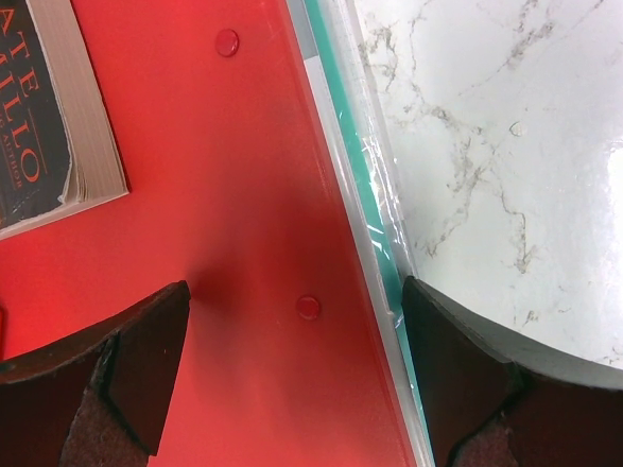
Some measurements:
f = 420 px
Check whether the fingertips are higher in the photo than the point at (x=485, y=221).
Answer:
Nope.
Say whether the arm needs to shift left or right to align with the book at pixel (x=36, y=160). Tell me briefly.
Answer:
Left!
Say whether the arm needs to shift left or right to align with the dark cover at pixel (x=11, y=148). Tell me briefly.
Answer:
Left!
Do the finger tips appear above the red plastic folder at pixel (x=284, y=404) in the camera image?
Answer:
Yep.
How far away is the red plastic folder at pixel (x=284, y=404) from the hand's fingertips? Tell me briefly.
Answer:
My estimate: 1.9 inches.
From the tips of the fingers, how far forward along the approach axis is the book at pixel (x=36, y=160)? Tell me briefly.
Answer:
Still 1.6 inches.
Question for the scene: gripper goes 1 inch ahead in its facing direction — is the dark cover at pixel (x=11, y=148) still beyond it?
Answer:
Yep.
